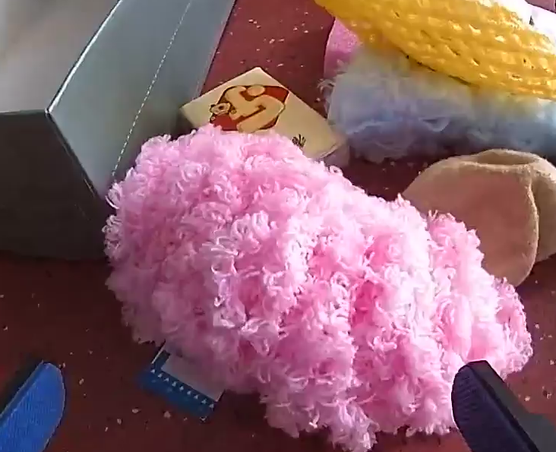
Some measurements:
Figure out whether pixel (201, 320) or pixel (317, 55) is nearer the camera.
pixel (201, 320)
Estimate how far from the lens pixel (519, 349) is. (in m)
0.144 metres
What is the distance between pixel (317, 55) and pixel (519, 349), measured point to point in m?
0.209 metres
